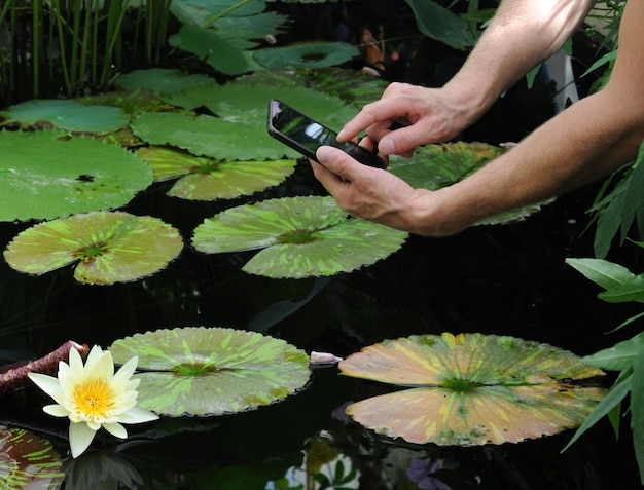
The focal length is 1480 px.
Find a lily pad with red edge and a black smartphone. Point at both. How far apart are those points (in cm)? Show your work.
Lily pad with red edge: pixel (472, 388), depth ≈ 146.9 cm
Black smartphone: pixel (312, 135), depth ≈ 158.5 cm
Difference across the image ≈ 30.6 cm
Depth difference = 158.5 - 146.9 = 11.6 cm
Distance = sqrt(difference across the image^2 + depth difference^2) = sqrt(30.6^2 + 11.6^2) = 32.7 cm
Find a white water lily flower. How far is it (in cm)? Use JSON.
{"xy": [94, 397], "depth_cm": 138.3}
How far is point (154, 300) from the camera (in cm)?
170.0
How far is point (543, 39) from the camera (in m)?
1.680
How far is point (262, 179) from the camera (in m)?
2.029
